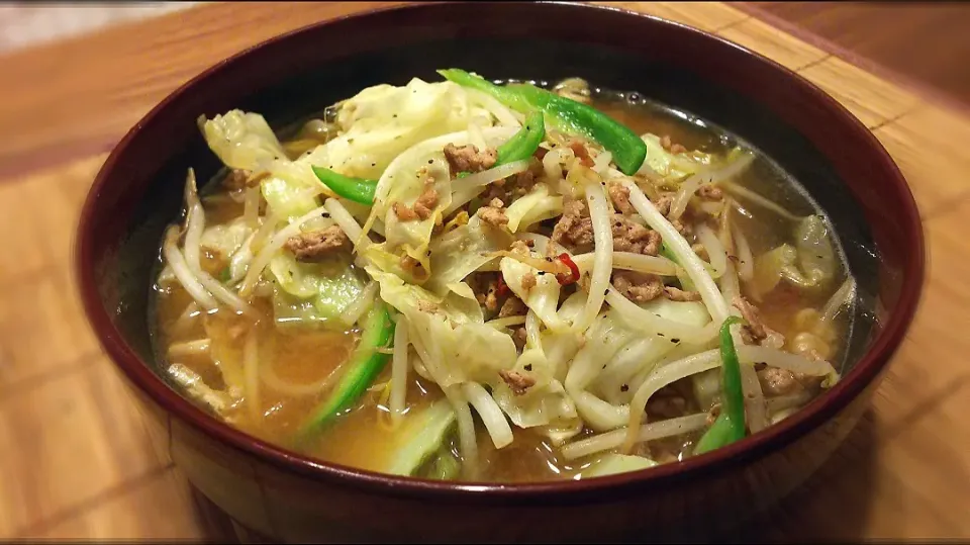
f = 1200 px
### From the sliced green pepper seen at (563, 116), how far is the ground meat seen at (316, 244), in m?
0.070 metres

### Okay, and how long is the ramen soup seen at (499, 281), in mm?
155 millimetres

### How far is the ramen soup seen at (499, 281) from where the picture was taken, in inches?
10.3 inches

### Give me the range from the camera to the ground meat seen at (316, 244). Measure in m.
0.276 metres

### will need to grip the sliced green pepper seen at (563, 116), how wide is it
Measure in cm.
0.8 centimetres

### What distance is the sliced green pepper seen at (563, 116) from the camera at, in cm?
29.8 centimetres

